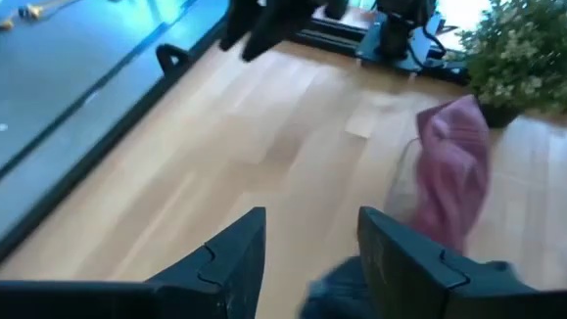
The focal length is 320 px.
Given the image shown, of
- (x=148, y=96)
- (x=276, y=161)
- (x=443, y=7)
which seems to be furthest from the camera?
(x=443, y=7)

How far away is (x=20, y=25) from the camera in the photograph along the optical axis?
2457mm

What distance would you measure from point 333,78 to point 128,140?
0.397 metres

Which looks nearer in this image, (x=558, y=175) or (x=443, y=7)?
(x=558, y=175)

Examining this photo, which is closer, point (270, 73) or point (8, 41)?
point (270, 73)

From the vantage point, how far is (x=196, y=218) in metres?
0.452

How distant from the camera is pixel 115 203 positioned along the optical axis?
1.541 feet

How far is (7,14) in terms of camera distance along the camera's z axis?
8.432 feet

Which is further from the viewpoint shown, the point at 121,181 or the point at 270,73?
the point at 270,73

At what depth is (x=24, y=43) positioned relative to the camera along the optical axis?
7.621 ft

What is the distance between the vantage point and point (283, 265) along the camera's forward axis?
1.342 ft

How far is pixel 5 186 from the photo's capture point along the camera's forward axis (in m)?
1.574

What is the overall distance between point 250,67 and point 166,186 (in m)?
0.311

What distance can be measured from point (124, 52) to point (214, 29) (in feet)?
6.134

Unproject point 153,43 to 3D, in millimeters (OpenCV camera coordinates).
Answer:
(-949, -843, 2298)

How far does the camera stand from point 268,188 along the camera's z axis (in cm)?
48.1

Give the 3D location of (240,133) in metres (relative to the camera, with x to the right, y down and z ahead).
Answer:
(-0.075, -0.045, 0.549)

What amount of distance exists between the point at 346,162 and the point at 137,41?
2.325 meters

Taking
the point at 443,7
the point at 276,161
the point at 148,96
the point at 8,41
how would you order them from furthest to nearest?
the point at 8,41 > the point at 443,7 > the point at 148,96 > the point at 276,161

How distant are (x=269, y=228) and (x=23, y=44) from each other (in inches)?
111.74

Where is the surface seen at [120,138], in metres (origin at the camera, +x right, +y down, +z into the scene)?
(-0.285, -0.037, 0.547)

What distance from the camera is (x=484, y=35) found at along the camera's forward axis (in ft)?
1.422

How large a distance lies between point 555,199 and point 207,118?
0.559 metres
